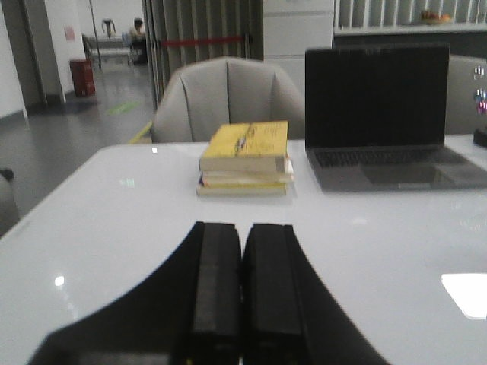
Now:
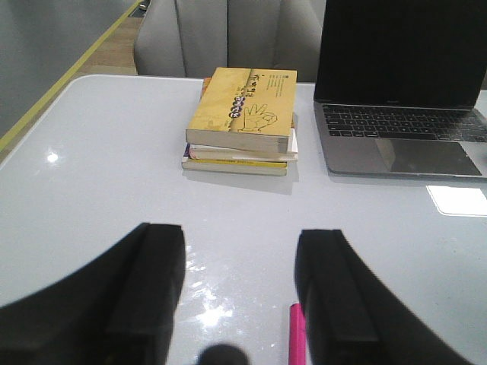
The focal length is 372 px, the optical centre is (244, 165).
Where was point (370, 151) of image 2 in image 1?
[357, 174]
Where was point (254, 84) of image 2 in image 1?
[253, 130]
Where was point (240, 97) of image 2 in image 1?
[242, 138]
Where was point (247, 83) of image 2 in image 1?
[247, 130]
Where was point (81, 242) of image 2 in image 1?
[113, 244]
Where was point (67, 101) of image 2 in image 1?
[95, 161]
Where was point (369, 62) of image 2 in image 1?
[347, 112]
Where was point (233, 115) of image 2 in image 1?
[237, 149]
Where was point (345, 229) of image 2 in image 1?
[340, 224]
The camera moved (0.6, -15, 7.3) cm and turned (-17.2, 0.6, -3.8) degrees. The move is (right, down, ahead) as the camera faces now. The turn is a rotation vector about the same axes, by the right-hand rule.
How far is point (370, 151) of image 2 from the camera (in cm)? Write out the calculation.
Match in image 1: (357, 174)
Lens distortion: small
Corrected for the turn = (357, 174) rotated by (17.2, -0.6, 3.8) degrees = (360, 68)
Shift in y = 68 - 151 = -83 px
Pixels from centre = 68 - 165 = -97 px
Depth = (focal length · move down - pixels from centre · move ahead) / shift = (372 · (-15) - (-97) · 7.3) / (-83) = (-5580 - (-708.1)) / (-83) = -4871.9 / (-83) = 58.7 cm
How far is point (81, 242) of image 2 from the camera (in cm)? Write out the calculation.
Match in image 1: (113, 244)
Lens distortion: small
Corrected for the turn = (113, 244) rotated by (17.2, -0.6, 3.8) degrees = (109, 122)
Shift in y = 122 - 242 = -120 px
Pixels from centre = 122 - 165 = -43 px
Depth = (focal length · move down - pixels from centre · move ahead) / shift = (372 · (-15) - (-43) · 7.3) / (-120) = (-5580 - (-313.9)) / (-120) = -5266.1 / (-120) = 43.9 cm
